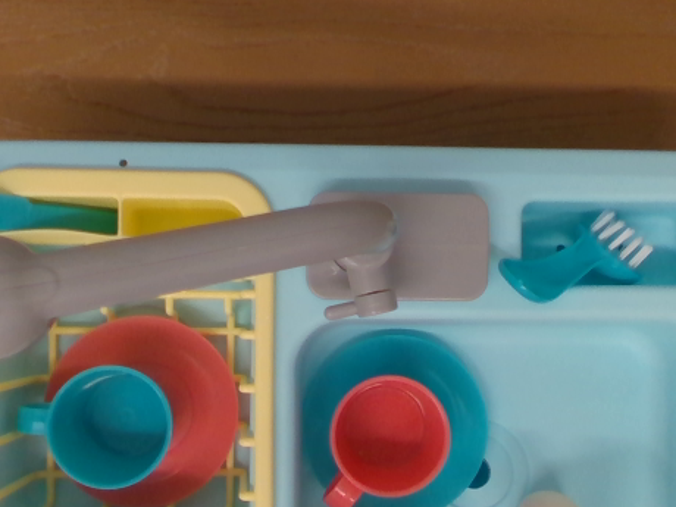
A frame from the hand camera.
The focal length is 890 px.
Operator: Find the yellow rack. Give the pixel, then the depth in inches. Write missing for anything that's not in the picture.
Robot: (x=246, y=419), 18 inches
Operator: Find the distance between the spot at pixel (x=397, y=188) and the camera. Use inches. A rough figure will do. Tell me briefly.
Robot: Estimated at 16 inches.
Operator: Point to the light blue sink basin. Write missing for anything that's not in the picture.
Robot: (x=635, y=406)
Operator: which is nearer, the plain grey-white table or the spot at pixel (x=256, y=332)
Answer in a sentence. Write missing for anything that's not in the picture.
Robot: missing
